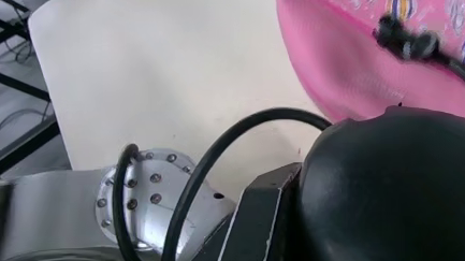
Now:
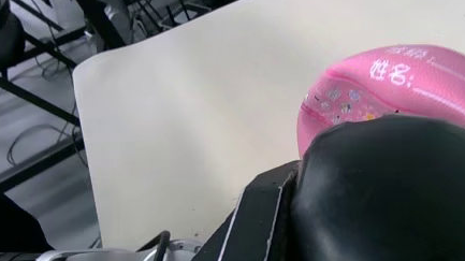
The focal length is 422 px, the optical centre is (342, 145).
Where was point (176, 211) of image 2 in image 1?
[156, 139]
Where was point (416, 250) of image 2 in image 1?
on the gripper
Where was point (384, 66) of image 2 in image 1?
out of view
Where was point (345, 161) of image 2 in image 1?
on the gripper
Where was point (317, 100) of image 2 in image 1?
out of view
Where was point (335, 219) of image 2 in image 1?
on the gripper
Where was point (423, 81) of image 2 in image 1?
out of view
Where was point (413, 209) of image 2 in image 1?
on the gripper
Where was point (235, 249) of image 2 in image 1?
on the gripper
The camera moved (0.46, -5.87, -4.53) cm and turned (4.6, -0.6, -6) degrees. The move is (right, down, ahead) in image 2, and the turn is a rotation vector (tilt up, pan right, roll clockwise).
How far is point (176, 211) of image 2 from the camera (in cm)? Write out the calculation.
In image 1: (156, 139)
Lens distortion: small
Without the rotation = (156, 139) rotated by (-4.6, 0.6, 6) degrees = (161, 154)
Disparity in y = 154 − 211 = -57 px
Pixels from centre = 154 − 145 = 9 px
Depth = (focal length × move down − pixels from centre × move ahead) / disparity = (422 × (-5.87) − 9 × (-4.53)) / (-57) = (-2477.14 − (-40.77)) / (-57) = -2436.37 / (-57) = 42.7 cm
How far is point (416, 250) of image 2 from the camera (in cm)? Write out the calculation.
In image 1: it moves with the camera, so can't triangulate
Depth ≈ 6.0 cm
